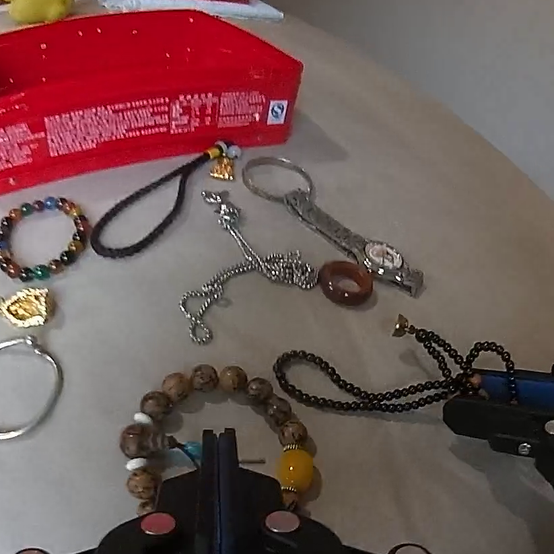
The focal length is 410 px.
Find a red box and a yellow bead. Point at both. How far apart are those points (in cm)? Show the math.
Red box: at (87, 93), depth ≈ 20.7 cm
Yellow bead: at (296, 464), depth ≈ 14.2 cm
Gap in the image plane ≈ 21.8 cm
Depth gap = 20.7 − 14.2 = 6.5 cm
Distance = √(gap in the image plane² + depth gap²) = √(21.8² + 6.5²) = 22.7 cm
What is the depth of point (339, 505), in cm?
14.3
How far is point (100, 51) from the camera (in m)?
0.36
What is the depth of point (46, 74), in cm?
35.2
